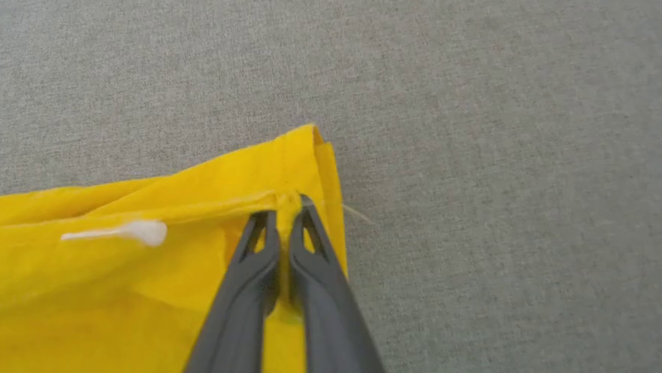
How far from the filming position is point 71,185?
0.161 meters

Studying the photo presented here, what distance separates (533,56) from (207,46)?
16.7 centimetres

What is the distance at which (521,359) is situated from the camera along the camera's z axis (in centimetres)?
15.2

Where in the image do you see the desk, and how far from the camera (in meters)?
[482, 76], 0.185 meters

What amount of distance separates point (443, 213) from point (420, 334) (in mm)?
49

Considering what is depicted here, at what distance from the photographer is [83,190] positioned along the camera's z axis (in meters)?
0.149

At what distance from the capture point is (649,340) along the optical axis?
6.14 inches

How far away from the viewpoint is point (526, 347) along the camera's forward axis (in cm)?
15.3

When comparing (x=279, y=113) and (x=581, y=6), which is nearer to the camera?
(x=279, y=113)

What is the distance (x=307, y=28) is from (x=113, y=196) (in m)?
0.128

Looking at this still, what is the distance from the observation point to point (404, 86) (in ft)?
0.595

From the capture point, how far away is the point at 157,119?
173 mm

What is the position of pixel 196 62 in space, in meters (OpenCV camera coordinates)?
(-0.071, -0.066, 0.184)

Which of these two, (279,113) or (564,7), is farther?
(564,7)

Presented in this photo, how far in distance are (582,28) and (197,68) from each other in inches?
7.92

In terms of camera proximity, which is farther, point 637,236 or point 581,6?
point 581,6

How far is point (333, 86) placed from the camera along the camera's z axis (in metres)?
0.180

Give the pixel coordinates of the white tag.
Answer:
(148, 233)

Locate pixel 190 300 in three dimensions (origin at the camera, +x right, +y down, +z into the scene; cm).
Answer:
(-5.2, 4.2, 13.5)
